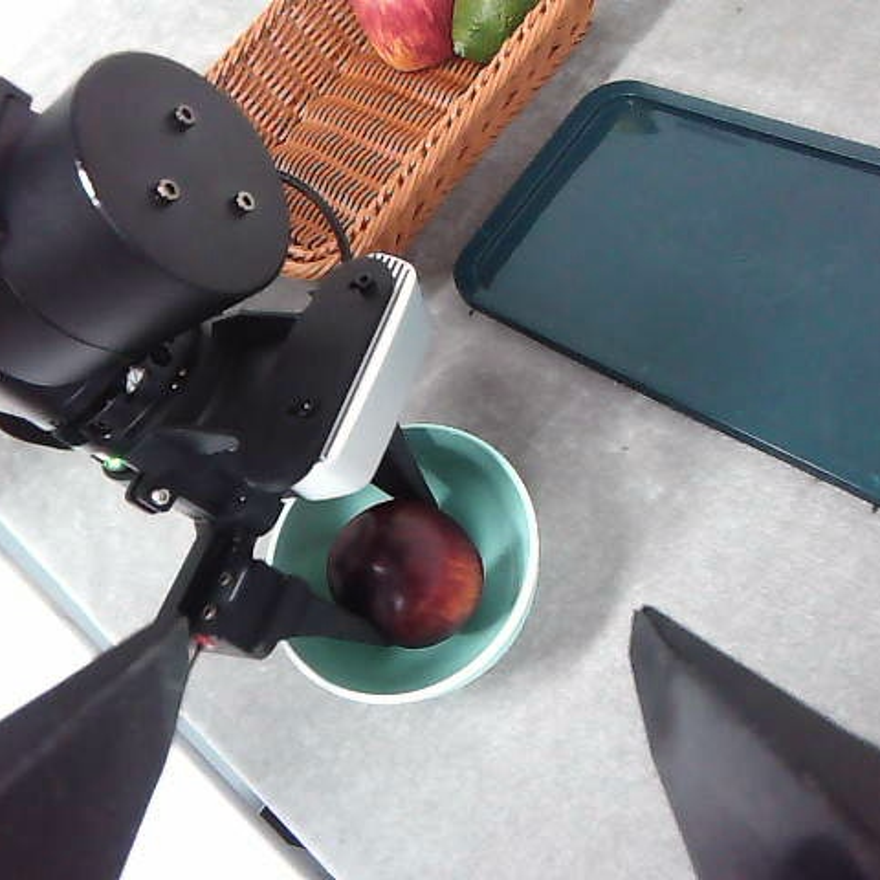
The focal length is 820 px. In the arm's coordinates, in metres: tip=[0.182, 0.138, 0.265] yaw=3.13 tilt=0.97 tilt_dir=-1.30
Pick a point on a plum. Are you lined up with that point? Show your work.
Plum: at (404, 563)
Spot straight below the gripper: (642, 821)
Offset right in the picture ≈ -0.061 m
Offset up in the picture ≈ 0.076 m
Picture right, in the arm's axes = (cos(yaw), sin(yaw)) = (cos(3.13), sin(3.13)) = (-1.000, 0.012)
Picture up, in the arm's axes = (-sin(yaw), cos(yaw)) = (-0.012, -1.000)
Move = offset right · picture right + offset up · picture up = -0.061 · (-1.000, 0.012) + 0.076 · (-0.012, -1.000) = (0.060, -0.077) m
Target = tip + move = (0.182, 0.138) + (0.060, -0.077) = (0.242, 0.061) m
Distance to move = √(0.060² + (-0.077)²) = 0.098 m
Lined up (within 0.02 m)? 0.098 ≥ 0.02, so no
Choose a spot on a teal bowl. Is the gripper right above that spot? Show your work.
Teal bowl: at (477, 486)
Spot straight below the gripper: (642, 821)
Offset right in the picture ≈ -0.040 m
Offset up in the picture ≈ 0.119 m
Picture right, in the arm's axes = (cos(yaw), sin(yaw)) = (cos(3.13), sin(3.13)) = (-1.000, 0.012)
Picture up, in the arm's axes = (-sin(yaw), cos(yaw)) = (-0.012, -1.000)
Move = offset right · picture right + offset up · picture up = -0.040 · (-1.000, 0.012) + 0.119 · (-0.012, -1.000) = (0.039, -0.119) m
Target = tip + move = (0.182, 0.138) + (0.039, -0.119) = (0.221, 0.019) m
Distance to move = √(0.039² + (-0.119)²) = 0.125 m
Lined up (within 0.02 m)? 0.125 ≥ 0.02, so no
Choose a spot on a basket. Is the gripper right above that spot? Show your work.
Basket: at (384, 138)
Spot straight below the gripper: (642, 821)
Offset right in the picture ≈ -0.099 m
Offset up in the picture ≈ 0.387 m
Picture right, in the arm's axes = (cos(yaw), sin(yaw)) = (cos(3.13), sin(3.13)) = (-1.000, 0.012)
Picture up, in the arm's axes = (-sin(yaw), cos(yaw)) = (-0.012, -1.000)
Move = offset right · picture right + offset up · picture up = -0.099 · (-1.000, 0.012) + 0.387 · (-0.012, -1.000) = (0.094, -0.388) m
Target = tip + move = (0.182, 0.138) + (0.094, -0.388) = (0.276, -0.250) m
Distance to move = √(0.094² + (-0.388)²) = 0.399 m
Lined up (within 0.02 m)? 0.399 ≥ 0.02, so no
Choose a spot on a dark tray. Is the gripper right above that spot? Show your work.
Dark tray: at (774, 275)
Spot straight below the gripper: (642, 821)
Offset right in the picture ≈ 0.094 m
Offset up in the picture ≈ 0.230 m
Picture right, in the arm's axes = (cos(yaw), sin(yaw)) = (cos(3.13), sin(3.13)) = (-1.000, 0.012)
Picture up, in the arm's axes = (-sin(yaw), cos(yaw)) = (-0.012, -1.000)
Move = offset right · picture right + offset up · picture up = 0.094 · (-1.000, 0.012) + 0.230 · (-0.012, -1.000) = (-0.097, -0.229) m
Target = tip + move = (0.182, 0.138) + (-0.097, -0.229) = (0.085, -0.091) m
Distance to move = √((-0.097)² + (-0.229)²) = 0.249 m
Lined up (within 0.02 m)? 0.249 ≥ 0.02, so no
